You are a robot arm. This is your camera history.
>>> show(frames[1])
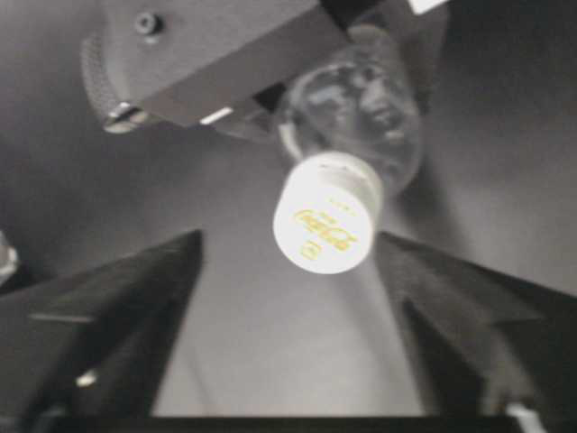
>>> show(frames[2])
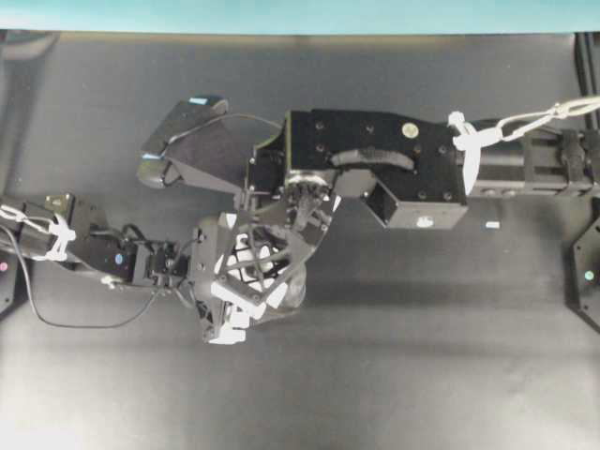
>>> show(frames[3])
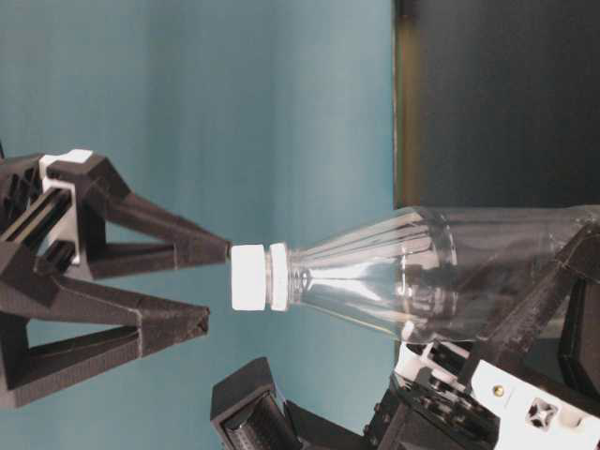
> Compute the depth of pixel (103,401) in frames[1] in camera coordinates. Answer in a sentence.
Pixel (103,401) in frames[1] appears at a camera distance of 11.6 centimeters.
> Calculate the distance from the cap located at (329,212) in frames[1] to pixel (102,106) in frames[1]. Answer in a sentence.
A string stretched from the cap located at (329,212) in frames[1] to pixel (102,106) in frames[1] would measure 7.2 centimeters.
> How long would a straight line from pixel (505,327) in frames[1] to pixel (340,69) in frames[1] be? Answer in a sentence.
Measured point to point, pixel (505,327) in frames[1] and pixel (340,69) in frames[1] are 15.8 centimeters apart.
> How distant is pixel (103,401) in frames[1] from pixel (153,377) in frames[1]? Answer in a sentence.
In the real scene, pixel (153,377) in frames[1] and pixel (103,401) in frames[1] are separated by 1.1 centimeters, point to point.
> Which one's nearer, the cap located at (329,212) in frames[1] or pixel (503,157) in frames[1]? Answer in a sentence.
The cap located at (329,212) in frames[1] and pixel (503,157) in frames[1] differ in depth, and the closer of them is the cap located at (329,212) in frames[1].
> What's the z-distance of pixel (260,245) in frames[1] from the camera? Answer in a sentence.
The estimated depth of pixel (260,245) in frames[1] from the camera is 41.7 centimeters.
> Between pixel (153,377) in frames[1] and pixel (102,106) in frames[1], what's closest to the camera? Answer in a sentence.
Between pixel (102,106) in frames[1] and pixel (153,377) in frames[1], the nearer to the camera turns out to be pixel (153,377) in frames[1].
